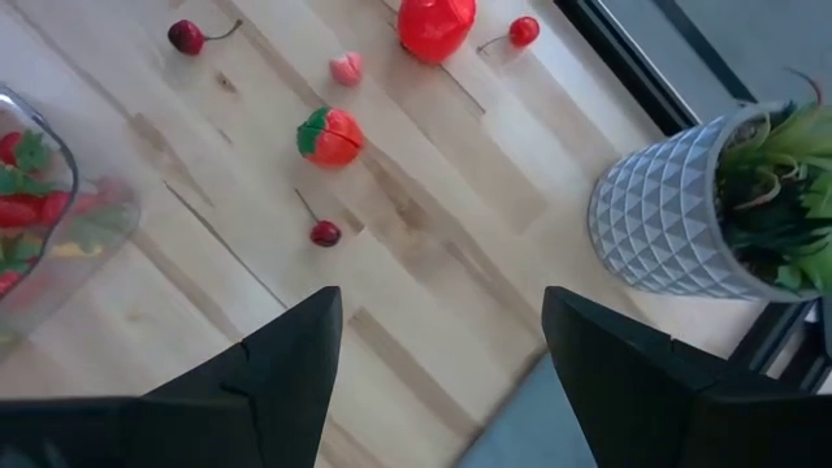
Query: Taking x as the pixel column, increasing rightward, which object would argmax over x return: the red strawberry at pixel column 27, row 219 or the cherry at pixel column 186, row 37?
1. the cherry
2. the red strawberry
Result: 1.
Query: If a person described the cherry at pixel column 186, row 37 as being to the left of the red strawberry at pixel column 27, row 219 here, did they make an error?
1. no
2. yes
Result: 2.
